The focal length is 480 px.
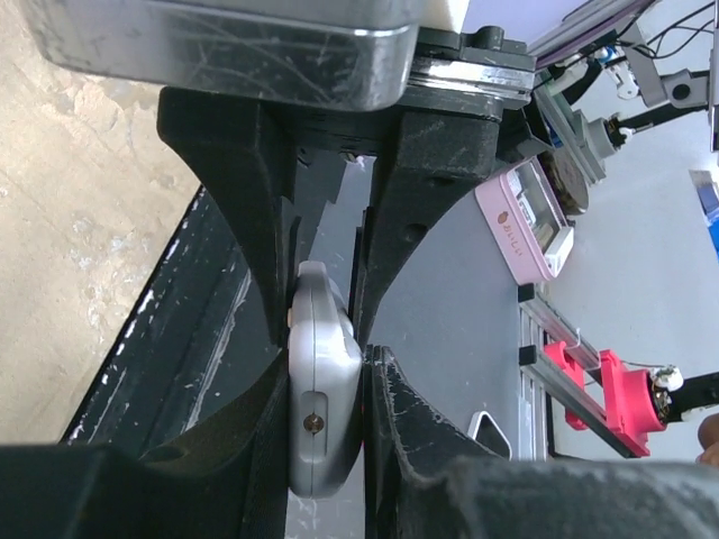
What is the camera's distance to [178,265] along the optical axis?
350 millimetres

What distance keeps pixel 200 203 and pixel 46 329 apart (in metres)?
0.146

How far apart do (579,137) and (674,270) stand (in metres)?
1.648

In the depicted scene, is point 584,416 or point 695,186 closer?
point 584,416

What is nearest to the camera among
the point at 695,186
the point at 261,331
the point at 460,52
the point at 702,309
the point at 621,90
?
the point at 460,52

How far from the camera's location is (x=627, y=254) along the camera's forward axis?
267.0cm

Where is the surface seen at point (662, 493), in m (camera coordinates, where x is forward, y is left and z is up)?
(0.032, -0.021, -0.015)

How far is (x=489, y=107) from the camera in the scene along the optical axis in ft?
0.322

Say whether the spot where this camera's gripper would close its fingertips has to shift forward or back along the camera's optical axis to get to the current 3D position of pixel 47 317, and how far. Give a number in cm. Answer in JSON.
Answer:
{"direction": "forward", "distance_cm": 13.2}

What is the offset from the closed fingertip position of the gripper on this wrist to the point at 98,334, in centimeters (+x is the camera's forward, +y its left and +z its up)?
(14.9, 15.5, -1.4)

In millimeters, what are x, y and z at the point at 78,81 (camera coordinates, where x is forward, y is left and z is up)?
(338, 197, 132)

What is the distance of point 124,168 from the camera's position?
13.52 inches

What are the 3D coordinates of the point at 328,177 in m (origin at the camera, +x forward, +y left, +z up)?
(0.501, 0.032, 0.094)

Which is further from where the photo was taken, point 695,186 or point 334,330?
point 695,186

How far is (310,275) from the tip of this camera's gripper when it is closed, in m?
0.032

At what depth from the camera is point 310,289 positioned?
0.506 feet

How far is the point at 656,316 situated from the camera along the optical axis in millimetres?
2446

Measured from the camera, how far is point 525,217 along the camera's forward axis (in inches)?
29.23

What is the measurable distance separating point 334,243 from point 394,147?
376 millimetres

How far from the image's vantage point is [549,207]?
84.6 cm

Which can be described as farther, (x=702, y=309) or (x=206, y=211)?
(x=702, y=309)

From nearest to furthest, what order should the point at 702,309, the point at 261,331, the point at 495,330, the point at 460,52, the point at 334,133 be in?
the point at 460,52 < the point at 334,133 < the point at 261,331 < the point at 495,330 < the point at 702,309

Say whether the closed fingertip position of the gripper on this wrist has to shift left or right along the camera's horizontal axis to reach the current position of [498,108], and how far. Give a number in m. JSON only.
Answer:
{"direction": "right", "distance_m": 0.035}

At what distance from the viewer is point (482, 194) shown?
0.760 m

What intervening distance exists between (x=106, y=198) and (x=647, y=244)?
2.908 meters

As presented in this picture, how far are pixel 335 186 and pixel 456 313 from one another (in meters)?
0.234

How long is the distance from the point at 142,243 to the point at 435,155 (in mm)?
290
